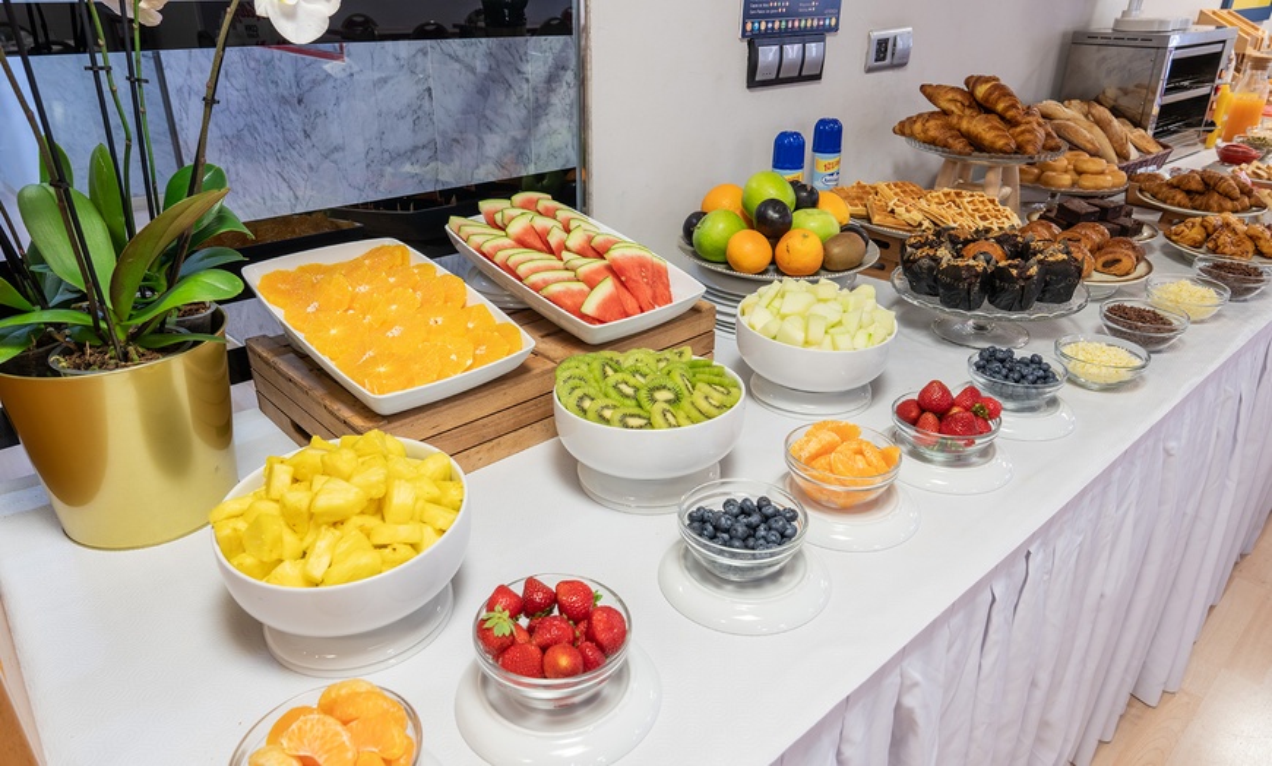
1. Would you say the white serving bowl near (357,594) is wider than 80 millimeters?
yes
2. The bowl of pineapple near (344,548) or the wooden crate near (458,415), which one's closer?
the bowl of pineapple
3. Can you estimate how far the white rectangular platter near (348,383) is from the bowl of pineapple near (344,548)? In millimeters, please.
roughly 292 millimeters
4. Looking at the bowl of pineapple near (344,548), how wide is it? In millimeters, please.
roughly 222 millimeters
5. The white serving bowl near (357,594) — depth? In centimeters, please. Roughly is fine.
roughly 94 centimeters
